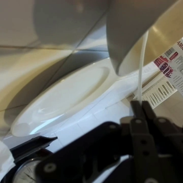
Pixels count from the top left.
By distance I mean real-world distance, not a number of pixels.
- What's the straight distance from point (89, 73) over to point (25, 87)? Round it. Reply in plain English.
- About 10 centimeters, straight-line.
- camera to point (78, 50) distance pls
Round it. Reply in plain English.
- I'd estimate 23 centimeters.
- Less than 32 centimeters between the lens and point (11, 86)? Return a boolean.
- True
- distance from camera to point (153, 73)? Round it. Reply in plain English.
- Somewhere near 88 centimeters.
